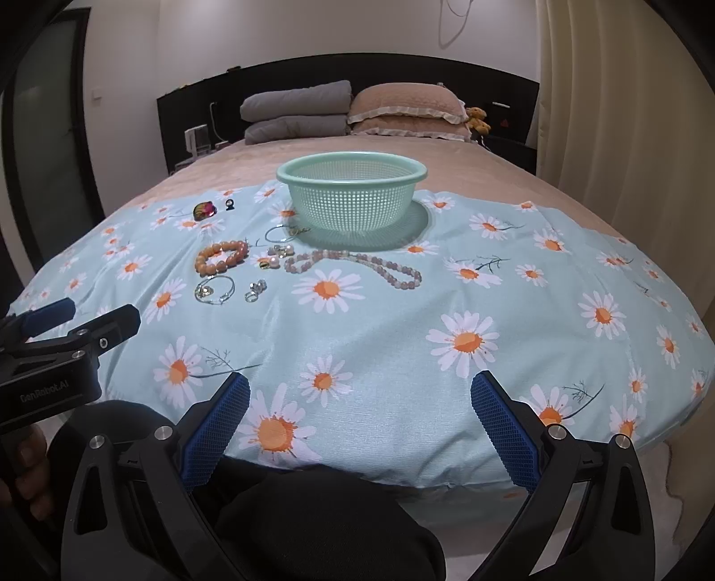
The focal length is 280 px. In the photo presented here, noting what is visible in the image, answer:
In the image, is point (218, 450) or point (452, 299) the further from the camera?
point (452, 299)

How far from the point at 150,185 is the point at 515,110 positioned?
9.590 ft

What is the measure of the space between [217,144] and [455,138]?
155.9 centimetres

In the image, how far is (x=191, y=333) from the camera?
21.2 cm

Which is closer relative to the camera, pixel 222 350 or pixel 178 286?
pixel 222 350

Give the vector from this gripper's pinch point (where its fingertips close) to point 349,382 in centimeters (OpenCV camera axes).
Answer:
(-0.6, 2.4, 5.9)

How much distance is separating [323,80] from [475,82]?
105.5 centimetres

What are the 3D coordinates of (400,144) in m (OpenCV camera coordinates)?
(0.183, -0.636, 1.005)

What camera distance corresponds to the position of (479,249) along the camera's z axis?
317 millimetres

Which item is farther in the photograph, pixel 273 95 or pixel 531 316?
pixel 273 95

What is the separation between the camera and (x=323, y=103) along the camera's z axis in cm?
121.6

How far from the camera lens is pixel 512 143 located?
140.4 cm

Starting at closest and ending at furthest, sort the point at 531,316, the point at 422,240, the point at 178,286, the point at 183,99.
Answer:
1. the point at 531,316
2. the point at 178,286
3. the point at 422,240
4. the point at 183,99

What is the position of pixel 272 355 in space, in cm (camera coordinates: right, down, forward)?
(-6.5, 4.5, 20.2)

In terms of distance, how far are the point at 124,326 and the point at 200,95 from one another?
7.705ft

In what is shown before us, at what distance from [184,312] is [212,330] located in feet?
0.146

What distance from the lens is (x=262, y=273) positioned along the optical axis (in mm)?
277

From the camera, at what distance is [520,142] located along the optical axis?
1.489 m

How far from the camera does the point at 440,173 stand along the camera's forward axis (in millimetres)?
603

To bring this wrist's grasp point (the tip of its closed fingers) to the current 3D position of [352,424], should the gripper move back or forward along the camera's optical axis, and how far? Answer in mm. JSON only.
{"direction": "forward", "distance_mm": 40}

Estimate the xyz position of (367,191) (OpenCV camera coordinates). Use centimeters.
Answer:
(1.2, -11.4, 28.3)

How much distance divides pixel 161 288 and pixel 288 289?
0.526ft

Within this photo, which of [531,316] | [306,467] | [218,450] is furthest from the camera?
[531,316]

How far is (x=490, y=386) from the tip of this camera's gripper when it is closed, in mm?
63

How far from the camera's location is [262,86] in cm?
144.4

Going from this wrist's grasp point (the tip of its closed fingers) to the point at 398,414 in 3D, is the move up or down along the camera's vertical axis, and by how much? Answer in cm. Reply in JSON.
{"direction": "down", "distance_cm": 4.3}

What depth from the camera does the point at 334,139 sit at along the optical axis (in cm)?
110.7
